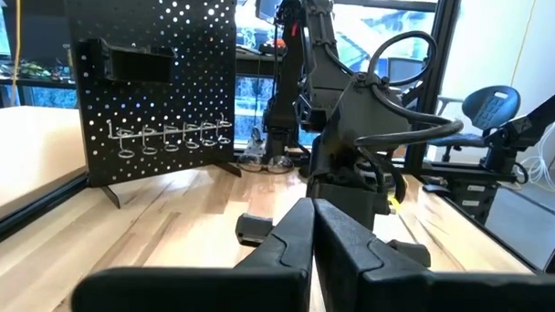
Query: How far into the scene is the point at (423,98), counting from the camera in metres?
Result: 0.72 metres.
Query: Please tell me the depth of the point at (422,11) as seen from the camera. Give it in metres.
Result: Roughly 3.14 metres.
Query: Quick one: depth of the point at (474,97) in metres?
Result: 2.23 metres or so.
Query: Could you estimate how far the point at (371,143) is from the camera in metres?
Result: Close to 0.24 metres.
Query: Depth reading at the point at (451,150) in metres?
Result: That's 2.09 metres.
